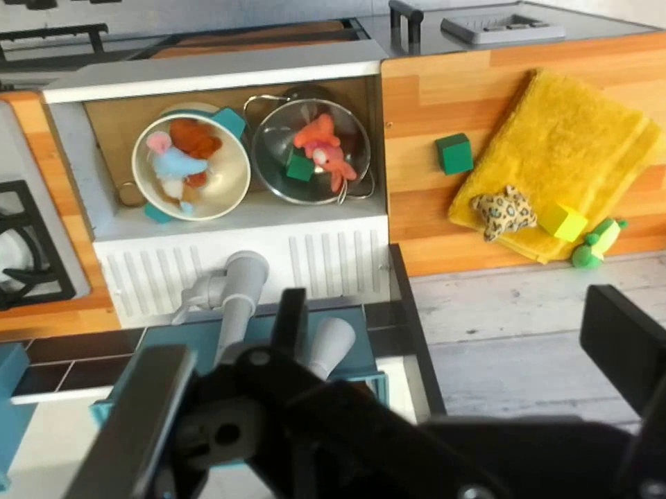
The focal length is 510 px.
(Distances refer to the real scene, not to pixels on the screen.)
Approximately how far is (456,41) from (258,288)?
36.0 centimetres

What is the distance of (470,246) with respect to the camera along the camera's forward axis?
22.65 inches

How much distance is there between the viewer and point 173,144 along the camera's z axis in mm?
571

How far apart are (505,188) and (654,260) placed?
211 millimetres

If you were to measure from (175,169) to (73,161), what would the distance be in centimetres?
10.3

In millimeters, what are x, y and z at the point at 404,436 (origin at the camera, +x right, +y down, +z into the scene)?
(12, 30, 81)

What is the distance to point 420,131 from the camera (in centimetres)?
51.3

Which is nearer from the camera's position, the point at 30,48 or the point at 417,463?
the point at 417,463

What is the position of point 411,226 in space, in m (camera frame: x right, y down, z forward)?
(0.088, -0.025, 0.565)

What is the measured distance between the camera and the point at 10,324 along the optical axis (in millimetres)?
624

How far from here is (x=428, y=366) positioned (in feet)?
1.436

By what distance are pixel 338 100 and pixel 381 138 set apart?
0.076m

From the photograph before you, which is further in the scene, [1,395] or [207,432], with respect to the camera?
[1,395]

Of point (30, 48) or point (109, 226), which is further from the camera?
point (30, 48)

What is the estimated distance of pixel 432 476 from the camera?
0.072 meters

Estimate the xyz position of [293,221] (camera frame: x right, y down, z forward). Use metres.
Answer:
(-0.043, -0.032, 0.575)

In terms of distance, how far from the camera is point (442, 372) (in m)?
0.467

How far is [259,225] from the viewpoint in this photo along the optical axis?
0.576 m

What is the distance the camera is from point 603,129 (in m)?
0.494

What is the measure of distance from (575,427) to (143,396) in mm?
79

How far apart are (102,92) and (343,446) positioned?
1.723ft

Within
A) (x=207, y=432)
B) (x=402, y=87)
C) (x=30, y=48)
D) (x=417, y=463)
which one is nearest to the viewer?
(x=417, y=463)

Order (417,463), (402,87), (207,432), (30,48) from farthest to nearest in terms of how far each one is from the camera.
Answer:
1. (30,48)
2. (402,87)
3. (207,432)
4. (417,463)
